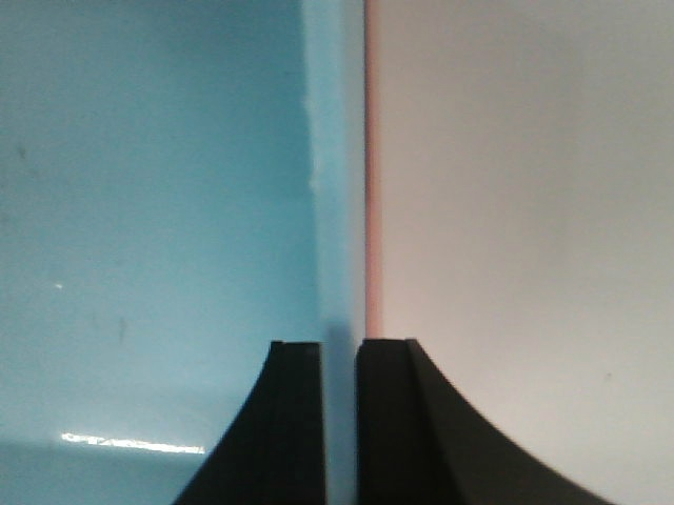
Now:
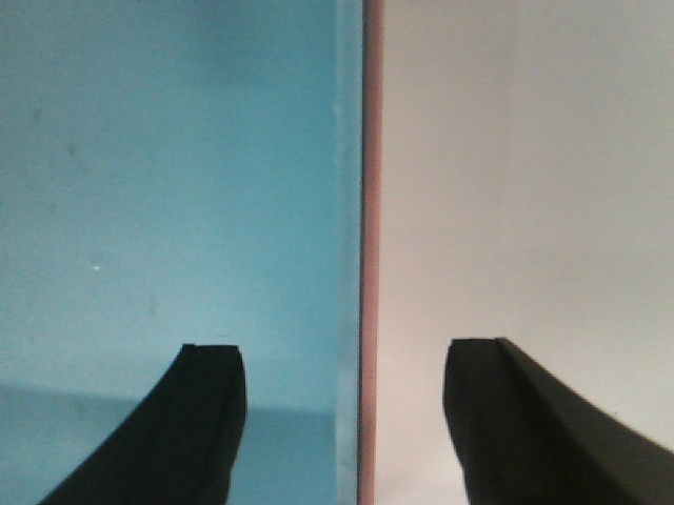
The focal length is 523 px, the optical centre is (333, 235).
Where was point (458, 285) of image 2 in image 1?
[461, 260]
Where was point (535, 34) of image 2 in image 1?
[515, 39]
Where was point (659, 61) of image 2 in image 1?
[623, 56]
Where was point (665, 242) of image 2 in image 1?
[641, 214]
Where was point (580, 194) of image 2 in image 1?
[563, 174]
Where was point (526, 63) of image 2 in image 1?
[509, 64]
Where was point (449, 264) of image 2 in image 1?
[452, 241]
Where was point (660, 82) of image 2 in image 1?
[626, 74]
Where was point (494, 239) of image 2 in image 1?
[490, 217]
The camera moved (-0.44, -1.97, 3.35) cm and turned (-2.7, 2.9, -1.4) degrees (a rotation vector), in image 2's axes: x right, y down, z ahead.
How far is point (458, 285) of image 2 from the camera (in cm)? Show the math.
In image 1: (461, 260)
Lens distortion: small
Corrected for the turn = (461, 260) rotated by (2.7, -2.9, 1.4) degrees = (433, 238)
Parallax in y = 238 - 285 = -47 px
Pixels from centre = 238 - 235 = 3 px
Depth = (focal length × move down - pixels from centre × move ahead) / parallax = (523 × (-1.97) - 3 × 3.35) / (-47) = (-1030.31 - 10.05) / (-47) = -1040.36 / (-47) = 22.1 cm
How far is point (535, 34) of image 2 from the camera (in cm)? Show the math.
In image 1: (515, 39)
Lens distortion: small
Corrected for the turn = (515, 39) rotated by (2.7, -2.9, 1.4) degrees = (494, 18)
Parallax in x = 494 - 535 = -41 px
Pixels from centre = 494 - 333 = 161 px
Depth = (focal length × move right - pixels from centre × move ahead) / parallax = (523 × (-0.44) - 161 × 3.35) / (-41) = (-230.12 - 539.35) / (-41) = -769.47 / (-41) = 18.8 cm
